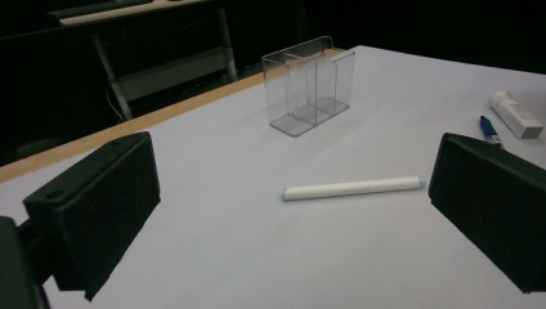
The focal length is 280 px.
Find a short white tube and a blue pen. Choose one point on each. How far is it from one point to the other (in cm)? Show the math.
Short white tube: at (515, 115), depth ≈ 34.2 cm
Blue pen: at (489, 129), depth ≈ 34.2 cm
Offset across the image ≈ 3.6 cm
Depth offset = 34.2 − 34.2 = 0.0 cm
Total distance = √(offset across the image² + depth offset²) = √(3.6² + 0.0²) = 3.6 cm
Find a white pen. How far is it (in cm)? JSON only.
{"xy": [353, 189], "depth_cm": 28.3}
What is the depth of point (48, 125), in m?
1.691
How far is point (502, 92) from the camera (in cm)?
38.2
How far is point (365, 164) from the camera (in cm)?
32.5
